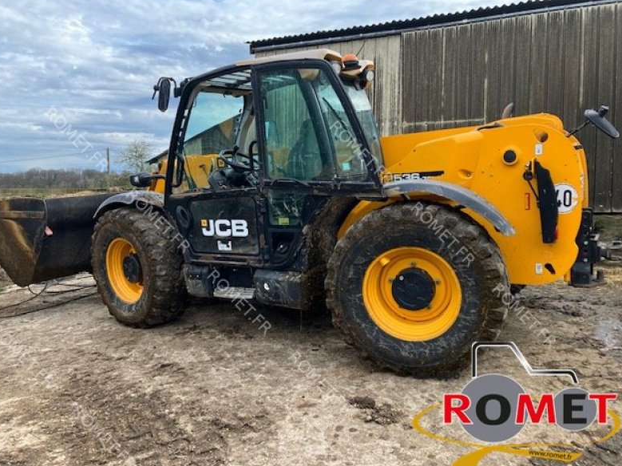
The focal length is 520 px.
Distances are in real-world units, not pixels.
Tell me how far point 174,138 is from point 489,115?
7.86 metres

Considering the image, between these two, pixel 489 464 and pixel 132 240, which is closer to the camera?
pixel 489 464

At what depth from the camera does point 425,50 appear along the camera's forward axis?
11162mm

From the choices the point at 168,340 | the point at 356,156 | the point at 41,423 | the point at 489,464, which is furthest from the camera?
the point at 168,340

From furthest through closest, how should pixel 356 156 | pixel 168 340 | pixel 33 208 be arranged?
pixel 33 208
pixel 168 340
pixel 356 156

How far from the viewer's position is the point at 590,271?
12.7 ft

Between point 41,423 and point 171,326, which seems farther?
point 171,326

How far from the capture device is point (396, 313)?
386cm

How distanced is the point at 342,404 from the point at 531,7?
972cm

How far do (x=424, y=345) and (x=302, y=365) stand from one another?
999 millimetres

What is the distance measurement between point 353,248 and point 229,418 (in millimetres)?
1435

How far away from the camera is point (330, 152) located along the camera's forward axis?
13.5 ft

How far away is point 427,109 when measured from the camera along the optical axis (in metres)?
11.3

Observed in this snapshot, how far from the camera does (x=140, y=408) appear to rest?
3.44 metres

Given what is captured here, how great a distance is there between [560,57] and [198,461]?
10288 millimetres

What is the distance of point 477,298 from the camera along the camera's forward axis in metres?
3.48

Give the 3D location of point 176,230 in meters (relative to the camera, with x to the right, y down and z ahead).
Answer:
(-1.31, -0.03, 5.05)

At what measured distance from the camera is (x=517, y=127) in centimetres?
371

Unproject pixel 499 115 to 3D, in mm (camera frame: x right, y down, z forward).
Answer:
(3873, -2421, 10755)

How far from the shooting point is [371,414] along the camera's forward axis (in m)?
3.22

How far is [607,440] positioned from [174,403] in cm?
261

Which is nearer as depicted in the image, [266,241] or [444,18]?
[266,241]

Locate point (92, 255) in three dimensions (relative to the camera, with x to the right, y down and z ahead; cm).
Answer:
(-232, 24, 553)
